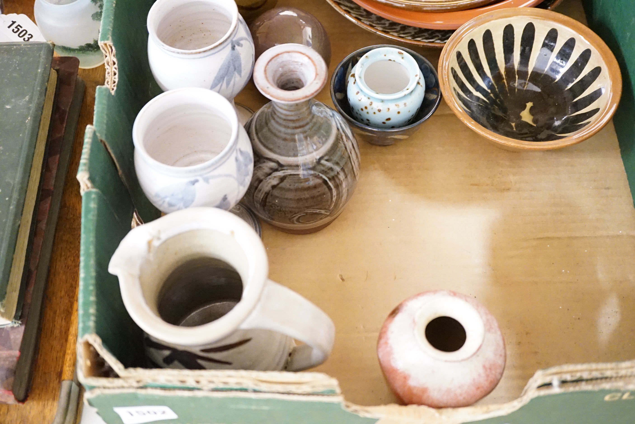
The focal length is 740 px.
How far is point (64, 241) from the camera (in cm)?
69.4
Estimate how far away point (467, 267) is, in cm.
67.9
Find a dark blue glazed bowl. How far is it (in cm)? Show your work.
Location: (387, 132)
Edges: (331, 95), (439, 103)
Span in the image = √((439 − 331)² + (103 − 95)²) = 108 px
Real span ≈ 10.6 cm
Depth = focal length × real span ÷ span in the image = 740 × 10.6 ÷ 108 = 72.6 cm
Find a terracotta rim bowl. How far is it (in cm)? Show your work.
Location: (530, 79)
Edges: (439, 63), (620, 95)
Span in the image = √((620 − 439)² + (95 − 63)²) = 184 px
Real span ≈ 18.2 cm
Depth = focal length × real span ÷ span in the image = 740 × 18.2 ÷ 184 = 73.2 cm
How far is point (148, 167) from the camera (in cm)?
54.3
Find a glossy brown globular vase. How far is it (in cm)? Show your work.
Location: (299, 144)
Edges: (287, 44), (307, 233)
Span in the image = √((307 − 287)² + (233 − 44)²) = 190 px
Real span ≈ 15.6 cm
Depth = focal length × real span ÷ span in the image = 740 × 15.6 ÷ 190 = 60.8 cm
